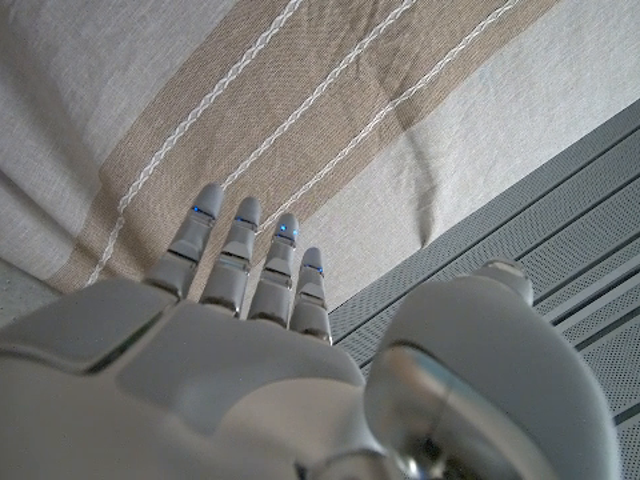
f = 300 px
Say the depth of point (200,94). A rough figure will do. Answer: 47cm.
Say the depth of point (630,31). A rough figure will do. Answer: 58cm.
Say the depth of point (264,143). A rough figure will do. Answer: 53cm.
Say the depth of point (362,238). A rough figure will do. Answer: 67cm.
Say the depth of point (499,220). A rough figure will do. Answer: 144cm.
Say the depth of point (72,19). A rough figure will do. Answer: 39cm.
